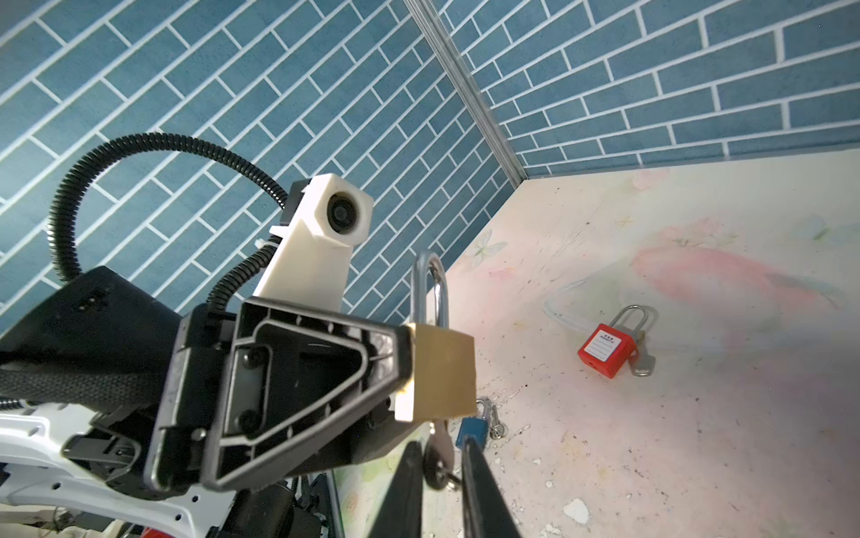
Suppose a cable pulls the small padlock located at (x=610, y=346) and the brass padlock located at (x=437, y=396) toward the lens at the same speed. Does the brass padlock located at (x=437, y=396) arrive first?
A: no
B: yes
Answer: B
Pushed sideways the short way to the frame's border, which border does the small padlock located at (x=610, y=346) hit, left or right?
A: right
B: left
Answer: A
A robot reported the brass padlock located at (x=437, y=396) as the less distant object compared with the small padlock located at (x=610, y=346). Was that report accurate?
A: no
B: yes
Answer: B
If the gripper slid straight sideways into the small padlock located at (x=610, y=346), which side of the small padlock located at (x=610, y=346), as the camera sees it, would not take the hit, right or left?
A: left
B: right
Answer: B
